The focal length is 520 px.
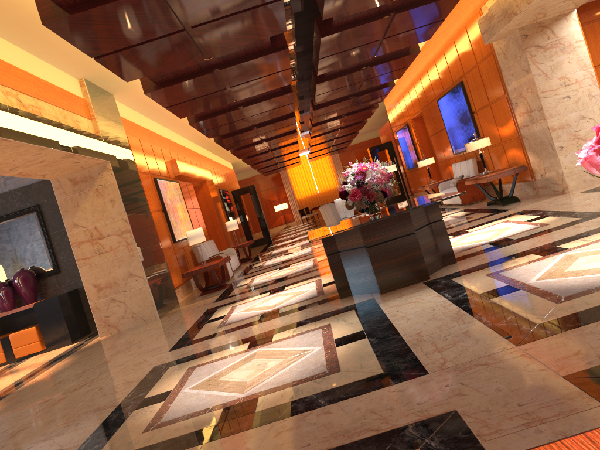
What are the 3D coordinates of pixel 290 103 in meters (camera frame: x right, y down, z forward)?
(-0.21, -2.20, 11.32)

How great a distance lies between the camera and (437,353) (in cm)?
312

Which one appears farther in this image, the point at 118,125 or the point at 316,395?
the point at 118,125

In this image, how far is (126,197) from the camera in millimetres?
8826

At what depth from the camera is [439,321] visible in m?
3.73

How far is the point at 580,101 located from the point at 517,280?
533cm

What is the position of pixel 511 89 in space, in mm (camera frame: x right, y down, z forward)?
(3695, -1999, 9083)

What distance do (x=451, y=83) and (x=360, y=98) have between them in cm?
251

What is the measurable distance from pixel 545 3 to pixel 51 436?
7643 mm

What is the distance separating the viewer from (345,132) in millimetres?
20416

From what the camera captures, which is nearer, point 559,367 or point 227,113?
point 559,367

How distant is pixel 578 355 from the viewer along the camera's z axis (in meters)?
2.51

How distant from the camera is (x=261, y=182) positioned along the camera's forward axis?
32.9m

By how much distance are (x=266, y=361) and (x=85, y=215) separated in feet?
18.6

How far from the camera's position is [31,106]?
21.7 feet

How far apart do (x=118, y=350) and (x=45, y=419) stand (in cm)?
231

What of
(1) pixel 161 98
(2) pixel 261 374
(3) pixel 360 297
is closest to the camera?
(2) pixel 261 374

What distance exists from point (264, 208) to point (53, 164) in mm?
25438

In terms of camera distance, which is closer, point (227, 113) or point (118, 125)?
point (118, 125)

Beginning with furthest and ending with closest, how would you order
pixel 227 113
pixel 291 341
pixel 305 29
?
pixel 227 113
pixel 305 29
pixel 291 341

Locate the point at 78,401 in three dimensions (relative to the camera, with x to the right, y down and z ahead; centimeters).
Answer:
(-202, 180, 474)

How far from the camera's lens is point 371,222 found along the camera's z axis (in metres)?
5.05

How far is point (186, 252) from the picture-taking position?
11866 millimetres
